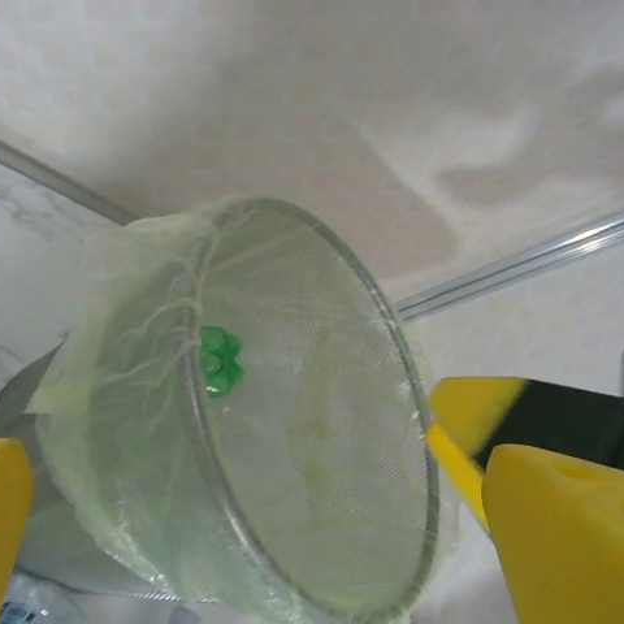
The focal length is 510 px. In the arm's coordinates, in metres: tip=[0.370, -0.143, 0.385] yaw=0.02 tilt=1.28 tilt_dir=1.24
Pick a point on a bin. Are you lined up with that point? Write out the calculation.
Bin: at (267, 494)
Where the gripper would land if lowered vertically: left of the image
Offset right in the image: about 0.289 m
Offset up in the image: about 0.092 m
Image right, in the arm's axes = (cos(yaw), sin(yaw)) = (cos(0.02), sin(0.02)) = (1.000, 0.020)
Image up, in the arm's axes = (-sin(yaw), cos(yaw)) = (-0.020, 1.000)
Move = offset right * image right + offset up * image up = 0.289 * (1.000, 0.020) + 0.092 * (-0.020, 1.000) = (0.287, 0.098) m
Target = tip + move = (0.370, -0.143) + (0.287, 0.098) = (0.657, -0.045) m
Distance to move = sqrt(0.287^2 + 0.098^2) = 0.303 m
Lined up (within 0.02 m)? 0.303 >= 0.02, so no
